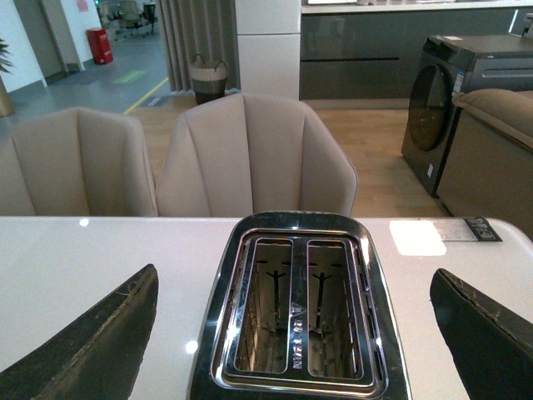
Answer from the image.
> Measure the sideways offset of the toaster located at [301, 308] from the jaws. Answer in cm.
right by 2.0
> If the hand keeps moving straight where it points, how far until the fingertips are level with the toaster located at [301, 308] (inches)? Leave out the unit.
4.5
